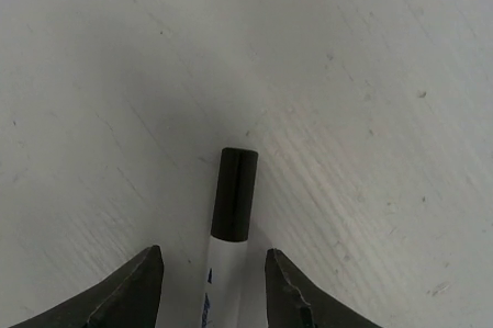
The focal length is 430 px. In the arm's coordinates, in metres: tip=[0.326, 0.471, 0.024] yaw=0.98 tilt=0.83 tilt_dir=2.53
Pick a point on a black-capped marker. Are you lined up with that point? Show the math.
Black-capped marker: at (223, 292)
Spot straight below the gripper: (212, 259)
Gap right in the picture ≈ 0.004 m
Gap up in the picture ≈ -0.010 m
Picture right, in the arm's axes = (cos(yaw), sin(yaw)) = (cos(0.98), sin(0.98)) = (0.557, 0.830)
Picture up, in the arm's axes = (-sin(yaw), cos(yaw)) = (-0.830, 0.557)
Move = gap right * picture right + gap up * picture up = 0.004 * (0.557, 0.830) + (-0.010) * (-0.830, 0.557) = (0.011, -0.002) m
Target = tip + move = (0.326, 0.471) + (0.011, -0.002) = (0.337, 0.469) m
Distance to move = sqrt(0.011^2 + (-0.002)^2) = 0.011 m
Lined up (within 0.02 m)? 0.011 < 0.02, so yes
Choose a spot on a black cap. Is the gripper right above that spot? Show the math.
Black cap: at (234, 195)
Spot straight below the gripper: (212, 259)
Gap right in the picture ≈ 0.008 m
Gap up in the picture ≈ 0.022 m
Picture right, in the arm's axes = (cos(yaw), sin(yaw)) = (cos(0.98), sin(0.98)) = (0.557, 0.830)
Picture up, in the arm's axes = (-sin(yaw), cos(yaw)) = (-0.830, 0.557)
Move = gap right * picture right + gap up * picture up = 0.008 * (0.557, 0.830) + 0.022 * (-0.830, 0.557) = (-0.014, 0.019) m
Target = tip + move = (0.326, 0.471) + (-0.014, 0.019) = (0.312, 0.490) m
Distance to move = sqrt((-0.014)^2 + 0.019^2) = 0.024 m
Lined up (within 0.02 m)? 0.024 >= 0.02, so no
